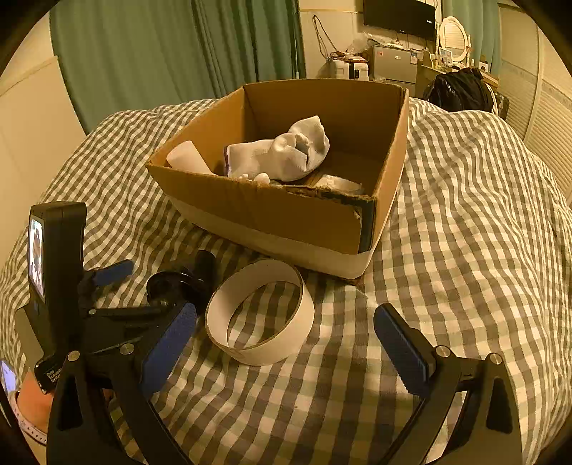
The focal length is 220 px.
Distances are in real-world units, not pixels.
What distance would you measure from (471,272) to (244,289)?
192mm

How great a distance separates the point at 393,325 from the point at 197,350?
0.156m

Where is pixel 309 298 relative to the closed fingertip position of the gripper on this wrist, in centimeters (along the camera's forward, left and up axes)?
(2.8, -1.6, -0.7)

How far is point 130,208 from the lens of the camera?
0.892 feet

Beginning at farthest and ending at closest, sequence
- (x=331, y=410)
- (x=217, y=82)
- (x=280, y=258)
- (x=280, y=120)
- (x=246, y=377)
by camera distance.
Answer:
1. (x=217, y=82)
2. (x=280, y=120)
3. (x=280, y=258)
4. (x=246, y=377)
5. (x=331, y=410)

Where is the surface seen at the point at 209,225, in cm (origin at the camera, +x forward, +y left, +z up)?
(21.1, 7.6, 1.4)

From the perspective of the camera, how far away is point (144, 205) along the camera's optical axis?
0.907 feet

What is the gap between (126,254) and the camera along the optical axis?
0.236 metres

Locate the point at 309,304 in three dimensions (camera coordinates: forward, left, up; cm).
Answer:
(15.4, -1.7, -4.7)

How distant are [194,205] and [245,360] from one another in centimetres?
13.4

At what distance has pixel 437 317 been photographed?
0.112m

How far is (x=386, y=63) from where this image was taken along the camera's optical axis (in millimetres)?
1165

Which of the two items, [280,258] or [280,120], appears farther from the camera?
[280,120]

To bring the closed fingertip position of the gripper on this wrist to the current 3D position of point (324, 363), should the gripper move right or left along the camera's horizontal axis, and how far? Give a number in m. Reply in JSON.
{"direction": "right", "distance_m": 0.023}

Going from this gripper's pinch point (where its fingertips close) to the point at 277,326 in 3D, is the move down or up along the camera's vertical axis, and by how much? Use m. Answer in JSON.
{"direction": "down", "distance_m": 0.032}

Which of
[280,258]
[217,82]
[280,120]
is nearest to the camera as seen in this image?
[280,258]

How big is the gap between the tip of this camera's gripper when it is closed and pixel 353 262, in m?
0.051

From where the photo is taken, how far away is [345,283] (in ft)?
0.576

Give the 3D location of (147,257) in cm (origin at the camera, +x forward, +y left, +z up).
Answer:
(23.4, 17.2, -2.1)

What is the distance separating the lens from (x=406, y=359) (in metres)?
0.070

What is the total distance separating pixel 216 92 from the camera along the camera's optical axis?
172.4 centimetres

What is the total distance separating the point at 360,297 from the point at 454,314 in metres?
0.075

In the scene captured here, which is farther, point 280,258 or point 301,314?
point 280,258

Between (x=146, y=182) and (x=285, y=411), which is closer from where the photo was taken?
(x=285, y=411)

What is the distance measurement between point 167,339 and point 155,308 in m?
0.078

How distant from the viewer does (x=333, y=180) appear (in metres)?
0.219

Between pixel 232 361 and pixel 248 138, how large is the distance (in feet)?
0.941
